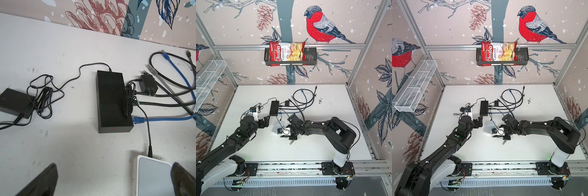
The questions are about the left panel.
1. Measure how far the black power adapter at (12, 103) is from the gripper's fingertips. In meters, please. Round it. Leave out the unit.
0.20
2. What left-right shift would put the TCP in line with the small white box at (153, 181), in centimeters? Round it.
right 7
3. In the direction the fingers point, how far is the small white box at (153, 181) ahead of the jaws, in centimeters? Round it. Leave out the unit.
5
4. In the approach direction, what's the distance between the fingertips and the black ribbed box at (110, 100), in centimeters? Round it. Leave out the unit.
16
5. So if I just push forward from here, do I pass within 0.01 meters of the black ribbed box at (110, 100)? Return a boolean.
False
